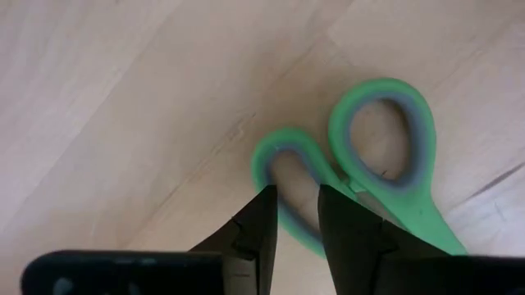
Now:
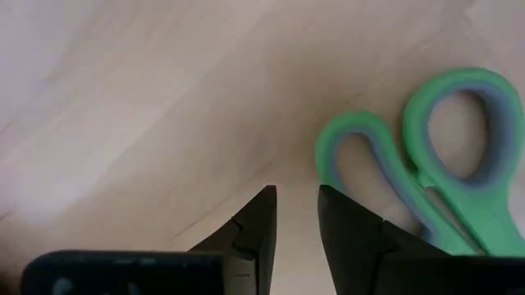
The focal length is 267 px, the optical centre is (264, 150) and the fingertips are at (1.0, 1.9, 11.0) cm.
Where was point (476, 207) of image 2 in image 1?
[405, 207]
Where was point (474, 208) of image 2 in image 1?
[404, 208]
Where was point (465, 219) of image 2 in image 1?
[397, 218]
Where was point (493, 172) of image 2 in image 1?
[415, 173]
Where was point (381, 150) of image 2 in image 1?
[310, 161]
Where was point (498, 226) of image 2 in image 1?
[429, 222]
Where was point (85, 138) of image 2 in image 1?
out of view
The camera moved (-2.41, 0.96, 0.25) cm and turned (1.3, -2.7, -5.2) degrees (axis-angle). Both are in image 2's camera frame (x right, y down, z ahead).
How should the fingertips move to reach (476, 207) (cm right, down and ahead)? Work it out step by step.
In image 1: (405, 207)
Lens distortion: small
Corrected for the turn = (405, 207) rotated by (-1.3, 2.7, 5.2) degrees = (416, 229)
Parallax in x = 416 - 476 = -60 px
Pixels from centre = 416 - 264 = 152 px
Depth = (focal length · move right - pixels from centre · move ahead) / parallax = (267 · (-2.41) - 152 · 0.25) / (-60) = (-643.47 - 38) / (-60) = -681.47 / (-60) = 11.4 cm
Right of the camera ≈ 9.2 cm
Down from the camera ≈ 2.5 cm
Offset = (right, down, depth) - fingertips = (9.2, 2.5, 11.4) - (1.0, 1.9, 11.0) = (8.2, 0.6, 0.4) cm
If I closed now, would that point be between the fingertips? no
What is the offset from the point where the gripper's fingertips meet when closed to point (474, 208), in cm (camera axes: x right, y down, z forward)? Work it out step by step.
In image 1: (404, 208)
Lens distortion: small
Corrected for the turn = (404, 208) rotated by (-1.3, 2.7, 5.2) degrees = (415, 229)
Parallax in x = 415 - 474 = -59 px
Pixels from centre = 415 - 264 = 151 px
Depth = (focal length · move right - pixels from centre · move ahead) / parallax = (267 · (-2.41) - 151 · 0.25) / (-59) = (-643.47 - 37.75) / (-59) = -681.22 / (-59) = 11.5 cm
Right of the camera ≈ 9.2 cm
Down from the camera ≈ 2.5 cm
Offset = (right, down, depth) - fingertips = (9.2, 2.5, 11.5) - (1.0, 1.9, 11.0) = (8.2, 0.6, 0.5) cm
If I closed now, would that point be between the fingertips? no
